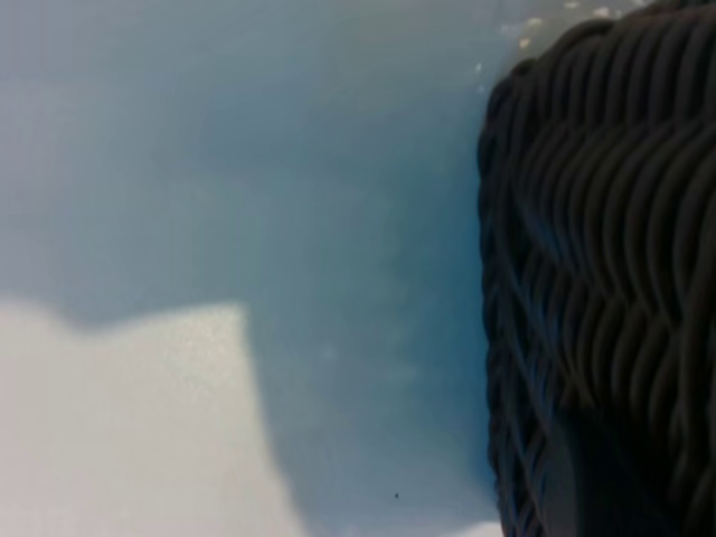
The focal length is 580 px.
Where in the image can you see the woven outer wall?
(605,280)

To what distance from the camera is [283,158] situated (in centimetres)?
14.4

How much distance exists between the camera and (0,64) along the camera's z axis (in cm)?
12.5

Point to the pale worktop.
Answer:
[225,167]

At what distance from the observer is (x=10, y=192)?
0.440 feet
